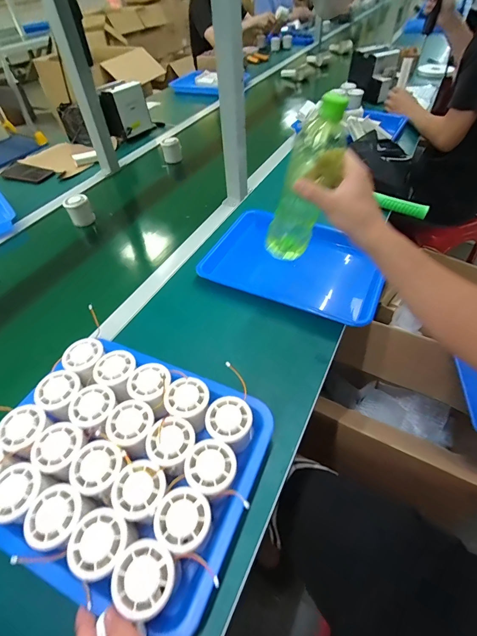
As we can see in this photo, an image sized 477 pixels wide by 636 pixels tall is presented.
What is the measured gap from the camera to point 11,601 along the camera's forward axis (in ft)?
1.115

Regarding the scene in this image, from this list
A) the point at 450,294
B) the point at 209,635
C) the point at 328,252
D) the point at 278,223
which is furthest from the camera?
the point at 328,252

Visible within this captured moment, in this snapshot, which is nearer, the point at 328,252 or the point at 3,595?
the point at 3,595

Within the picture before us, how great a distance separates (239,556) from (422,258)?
41.6 centimetres

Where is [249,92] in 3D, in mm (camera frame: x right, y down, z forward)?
(66, -1331, 1923)

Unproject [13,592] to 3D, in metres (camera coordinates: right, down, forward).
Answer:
(-0.239, 0.292, 0.346)

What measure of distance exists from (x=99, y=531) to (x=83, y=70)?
38.73 inches

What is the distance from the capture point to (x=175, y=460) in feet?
1.227

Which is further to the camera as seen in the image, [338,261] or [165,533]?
[338,261]

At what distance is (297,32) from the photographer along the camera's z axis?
6.639 ft

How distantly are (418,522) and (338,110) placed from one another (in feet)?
1.983

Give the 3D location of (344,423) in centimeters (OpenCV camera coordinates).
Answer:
(24.9, 24.8, 76.3)

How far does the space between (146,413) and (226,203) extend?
0.611 m

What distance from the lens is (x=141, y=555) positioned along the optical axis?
312mm

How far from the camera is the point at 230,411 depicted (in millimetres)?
407

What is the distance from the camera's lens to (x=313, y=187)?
1.347 feet

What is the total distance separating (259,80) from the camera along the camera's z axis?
6.057 ft

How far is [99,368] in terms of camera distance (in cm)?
45.5

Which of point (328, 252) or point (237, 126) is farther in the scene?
point (237, 126)

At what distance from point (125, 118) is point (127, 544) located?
1205 millimetres

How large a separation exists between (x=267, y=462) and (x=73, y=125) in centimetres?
126.1

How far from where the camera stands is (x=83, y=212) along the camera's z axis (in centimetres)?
80.5

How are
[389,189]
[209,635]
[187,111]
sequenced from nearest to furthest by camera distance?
[209,635] < [389,189] < [187,111]
